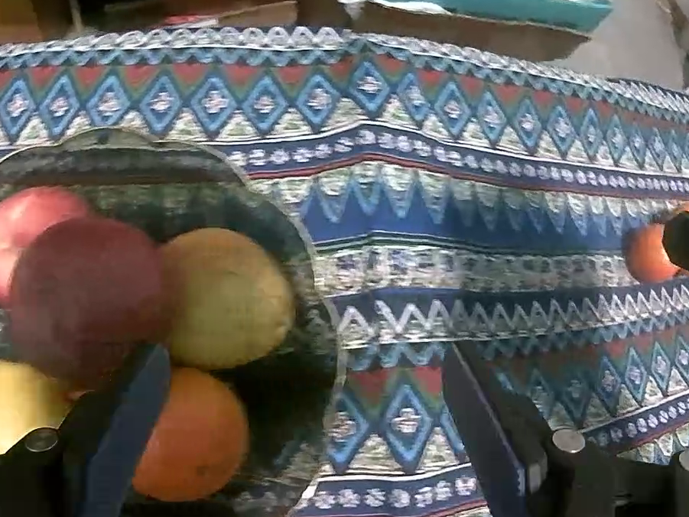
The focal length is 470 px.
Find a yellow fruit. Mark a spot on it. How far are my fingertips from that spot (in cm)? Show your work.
Where the fingertips would meet: at (301, 344), depth ≈ 13.1 cm
Yellow fruit: at (231, 291), depth ≈ 20.2 cm
Forward = object depth - fingertip depth = 20.2 - 13.1 = 7.1 cm
Right of the fingertips ≈ -3.1 cm
Down from the fingertips ≈ -0.4 cm
Total distance = √(forward² + right² + down²) = √(7.1² + (-3.1)² + (-0.4)²) = 7.8 cm
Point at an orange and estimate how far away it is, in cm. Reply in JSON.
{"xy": [201, 433], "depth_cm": 18.3}
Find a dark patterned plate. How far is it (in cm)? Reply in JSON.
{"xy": [167, 187], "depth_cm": 26.3}
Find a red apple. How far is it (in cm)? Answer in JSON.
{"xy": [23, 215], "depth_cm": 20.2}
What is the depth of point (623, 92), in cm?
35.8
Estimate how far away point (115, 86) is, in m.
0.295
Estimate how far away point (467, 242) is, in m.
0.282
